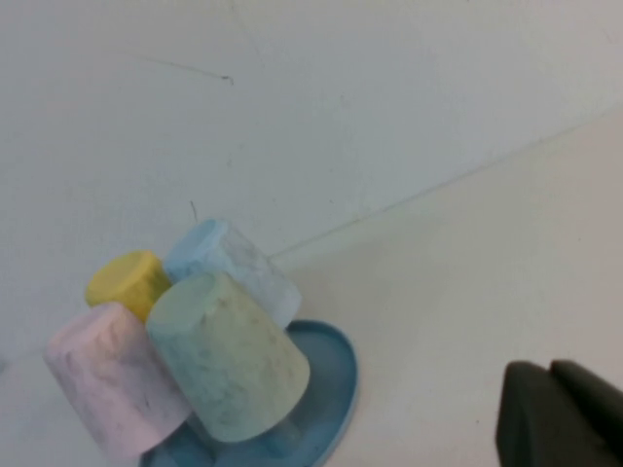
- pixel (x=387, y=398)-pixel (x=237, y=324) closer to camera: pixel (x=237, y=324)
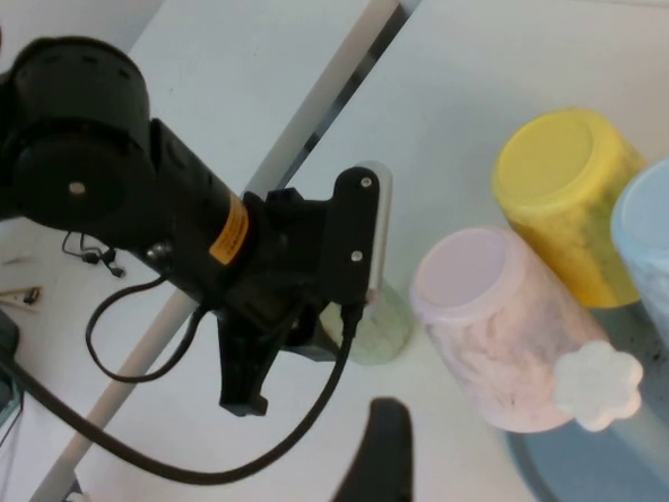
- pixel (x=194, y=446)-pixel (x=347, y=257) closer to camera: pixel (x=347, y=257)
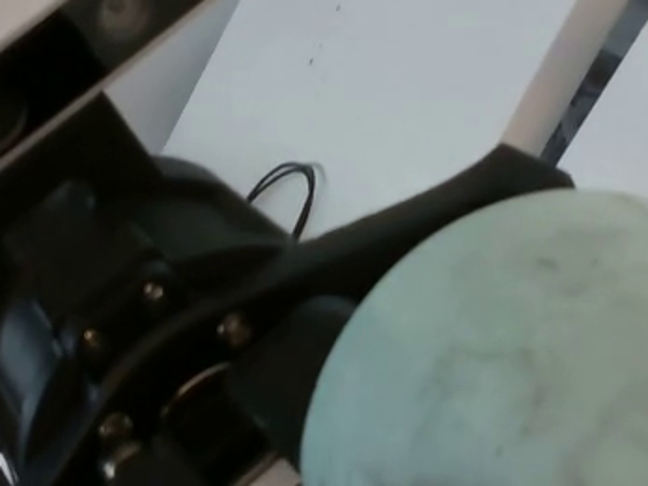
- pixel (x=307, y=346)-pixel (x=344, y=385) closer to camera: pixel (x=344, y=385)
